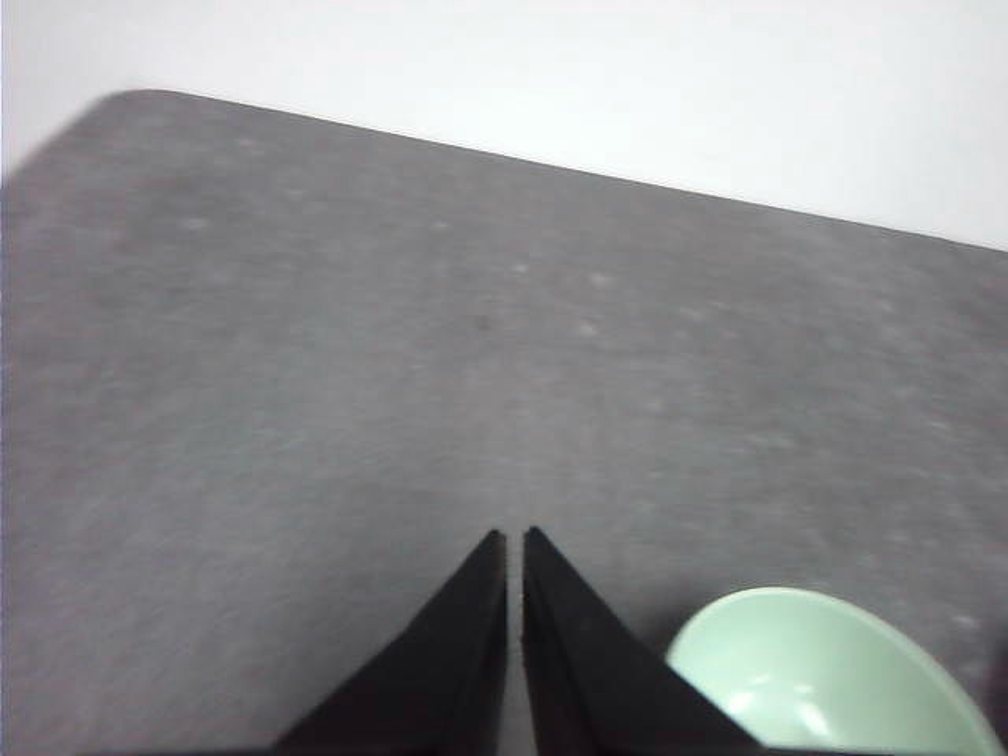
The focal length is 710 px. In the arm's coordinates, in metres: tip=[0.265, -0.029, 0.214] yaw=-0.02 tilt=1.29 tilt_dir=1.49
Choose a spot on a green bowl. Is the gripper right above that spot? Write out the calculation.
Green bowl: pixel (827, 679)
Going straight down, the gripper lands: below the picture
Offset right in the picture ≈ 0.173 m
Offset up in the picture ≈ 0.092 m
Picture right, in the arm's axes = (cos(yaw), sin(yaw)) = (cos(-0.02), sin(-0.02)) = (1.000, -0.020)
Picture up, in the arm's axes = (-sin(yaw), cos(yaw)) = (0.020, 1.000)
Move = offset right × picture right + offset up × picture up = 0.173 × (1.000, -0.020) + 0.092 × (0.020, 1.000) = (0.175, 0.089) m
Goal = tip + move = (0.265, -0.029) + (0.175, 0.089) = (0.440, 0.060) m
Distance to move = √(0.175² + 0.089²) = 0.196 m
Lined up (within 0.02 m)? 0.196 ≥ 0.02, so no
